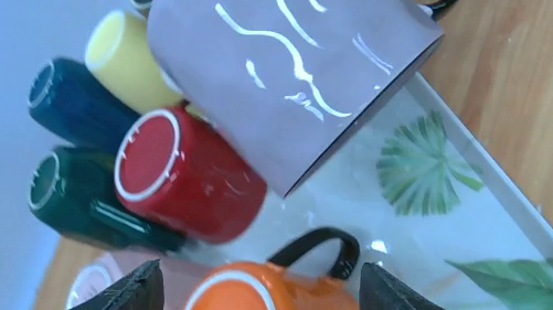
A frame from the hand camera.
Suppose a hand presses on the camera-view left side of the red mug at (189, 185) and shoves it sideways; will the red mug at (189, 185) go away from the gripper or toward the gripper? Toward the gripper
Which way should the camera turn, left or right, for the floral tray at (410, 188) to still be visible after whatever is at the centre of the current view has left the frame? Right
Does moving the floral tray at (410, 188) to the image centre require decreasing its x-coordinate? Yes
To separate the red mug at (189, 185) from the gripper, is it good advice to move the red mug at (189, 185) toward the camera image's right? No
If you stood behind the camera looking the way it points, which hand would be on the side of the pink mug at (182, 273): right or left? Left
